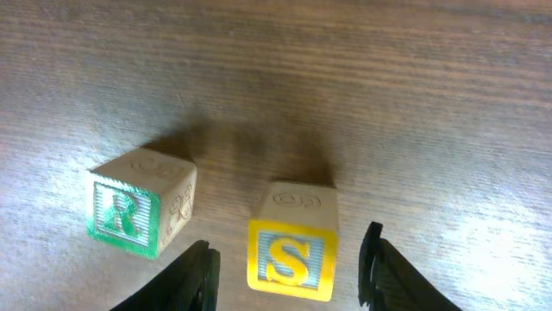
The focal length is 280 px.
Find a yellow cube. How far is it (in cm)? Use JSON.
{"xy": [291, 253], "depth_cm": 7.9}
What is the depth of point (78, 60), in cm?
11.8
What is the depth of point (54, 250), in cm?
16.1
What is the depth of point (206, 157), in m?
0.122
